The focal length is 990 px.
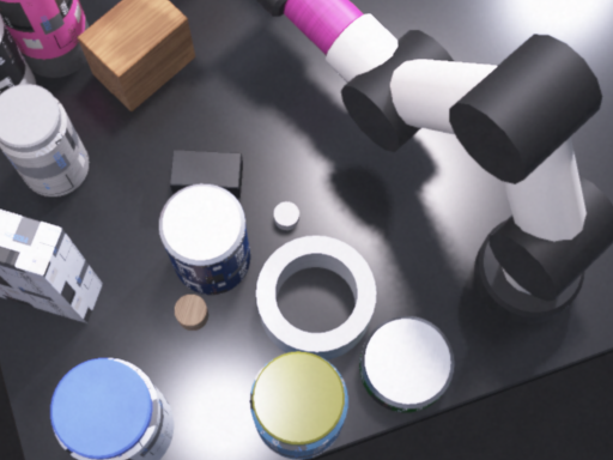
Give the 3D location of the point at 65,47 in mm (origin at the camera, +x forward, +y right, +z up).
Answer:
(976, -235, 178)

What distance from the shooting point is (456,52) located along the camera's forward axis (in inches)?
40.66

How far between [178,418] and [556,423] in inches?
40.41

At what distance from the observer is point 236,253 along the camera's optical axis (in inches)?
34.09

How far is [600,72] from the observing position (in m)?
1.027

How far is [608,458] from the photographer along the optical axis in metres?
1.738

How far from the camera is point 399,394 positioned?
88.7 centimetres

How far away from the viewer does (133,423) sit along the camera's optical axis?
0.782 meters

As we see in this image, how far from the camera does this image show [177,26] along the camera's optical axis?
0.953 metres

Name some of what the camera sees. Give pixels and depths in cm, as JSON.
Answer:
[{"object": "can", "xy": [406, 364], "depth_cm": 89.5}, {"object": "block", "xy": [138, 46], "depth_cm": 94.5}, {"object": "box", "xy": [20, 259], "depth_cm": 78.3}, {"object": "cylinder", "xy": [192, 312], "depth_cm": 92.1}]

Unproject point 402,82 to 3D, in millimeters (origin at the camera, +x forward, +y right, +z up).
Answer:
(847, 82, 126)

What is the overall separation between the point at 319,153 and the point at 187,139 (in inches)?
5.23

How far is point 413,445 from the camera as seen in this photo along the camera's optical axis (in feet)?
5.721

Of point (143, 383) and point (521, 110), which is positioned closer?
point (521, 110)

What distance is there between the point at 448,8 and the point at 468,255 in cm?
27.1

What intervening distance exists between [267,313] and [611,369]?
3.547ft
